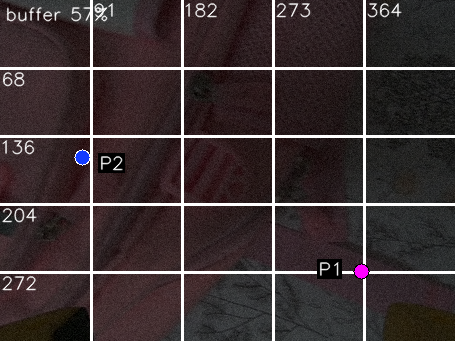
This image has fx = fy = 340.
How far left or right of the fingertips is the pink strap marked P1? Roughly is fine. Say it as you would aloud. seven centimetres right
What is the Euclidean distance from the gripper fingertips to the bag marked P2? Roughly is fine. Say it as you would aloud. twelve centimetres
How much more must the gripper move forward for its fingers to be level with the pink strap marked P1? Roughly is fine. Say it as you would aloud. nine centimetres
